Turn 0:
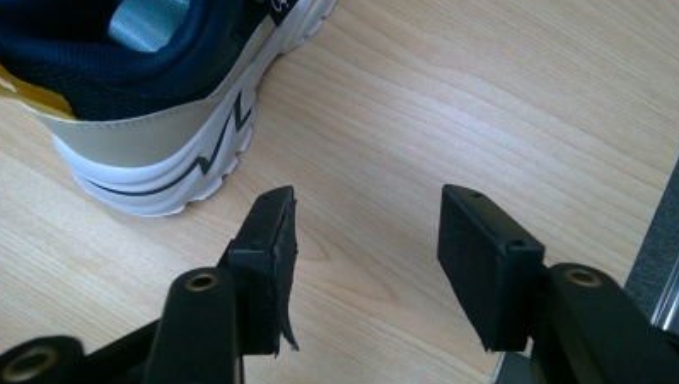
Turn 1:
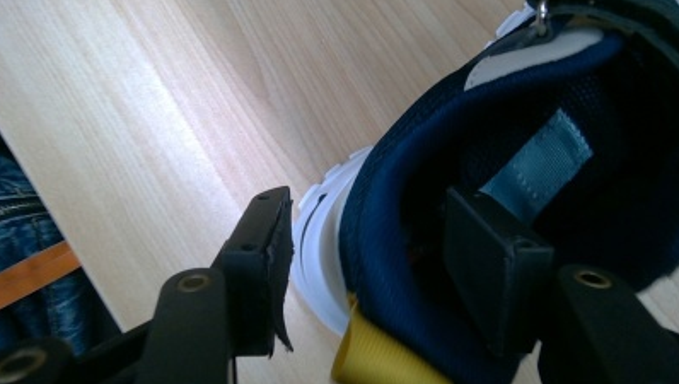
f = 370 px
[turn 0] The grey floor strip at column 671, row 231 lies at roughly 34 inches from the camera.
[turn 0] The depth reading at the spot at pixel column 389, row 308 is 7 inches.
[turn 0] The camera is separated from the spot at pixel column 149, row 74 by 5 inches.
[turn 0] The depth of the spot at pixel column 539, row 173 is 8 inches.
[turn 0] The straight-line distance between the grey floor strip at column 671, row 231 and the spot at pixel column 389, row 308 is 40 inches.
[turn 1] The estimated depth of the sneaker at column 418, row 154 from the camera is 4 inches.
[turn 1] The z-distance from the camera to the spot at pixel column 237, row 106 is 7 inches.
